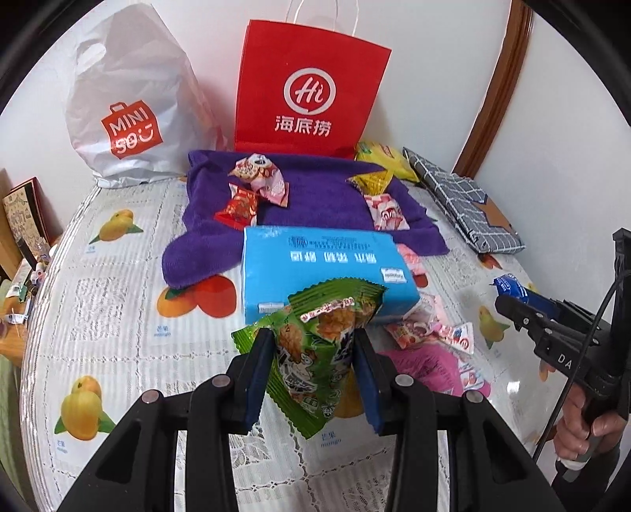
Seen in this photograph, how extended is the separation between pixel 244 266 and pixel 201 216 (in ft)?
0.352

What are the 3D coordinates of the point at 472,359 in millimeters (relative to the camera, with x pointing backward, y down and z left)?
(-234, 104, -195)

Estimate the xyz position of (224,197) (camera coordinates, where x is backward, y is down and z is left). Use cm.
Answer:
(-29.6, -10.2, 11.6)

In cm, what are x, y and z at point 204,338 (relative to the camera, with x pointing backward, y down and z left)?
(-19.6, 5.8, 9.6)

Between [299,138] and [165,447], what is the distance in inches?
17.05

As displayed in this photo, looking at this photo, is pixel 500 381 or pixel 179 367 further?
pixel 500 381

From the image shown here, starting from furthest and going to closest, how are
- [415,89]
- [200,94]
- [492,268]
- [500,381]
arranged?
[415,89] > [492,268] > [200,94] > [500,381]

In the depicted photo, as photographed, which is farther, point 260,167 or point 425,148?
point 425,148

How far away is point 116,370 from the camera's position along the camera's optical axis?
0.151 meters

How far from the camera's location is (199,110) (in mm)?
283

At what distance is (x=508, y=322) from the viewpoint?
28.8 centimetres

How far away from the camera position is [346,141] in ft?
1.284

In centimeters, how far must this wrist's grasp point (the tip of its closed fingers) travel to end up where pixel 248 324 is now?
7.5

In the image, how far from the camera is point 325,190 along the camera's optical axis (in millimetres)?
385

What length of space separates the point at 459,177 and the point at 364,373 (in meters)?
0.728

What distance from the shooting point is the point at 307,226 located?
0.316 metres

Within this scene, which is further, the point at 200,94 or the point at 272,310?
the point at 200,94

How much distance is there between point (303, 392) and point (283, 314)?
3.9 cm

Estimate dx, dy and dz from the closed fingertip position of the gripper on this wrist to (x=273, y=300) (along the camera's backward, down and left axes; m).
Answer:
(-0.042, -0.016, 0.027)

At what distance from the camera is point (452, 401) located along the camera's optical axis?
0.216 feet

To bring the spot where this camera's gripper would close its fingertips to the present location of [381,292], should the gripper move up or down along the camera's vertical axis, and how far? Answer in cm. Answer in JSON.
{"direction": "up", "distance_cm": 2.4}

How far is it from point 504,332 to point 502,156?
0.574 m

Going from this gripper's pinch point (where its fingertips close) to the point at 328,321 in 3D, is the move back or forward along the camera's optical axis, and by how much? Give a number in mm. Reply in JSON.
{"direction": "back", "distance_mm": 30}

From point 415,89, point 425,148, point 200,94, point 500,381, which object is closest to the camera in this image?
point 500,381

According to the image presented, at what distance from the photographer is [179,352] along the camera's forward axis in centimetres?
18.1

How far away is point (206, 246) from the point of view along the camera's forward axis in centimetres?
21.8

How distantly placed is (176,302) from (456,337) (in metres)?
0.303
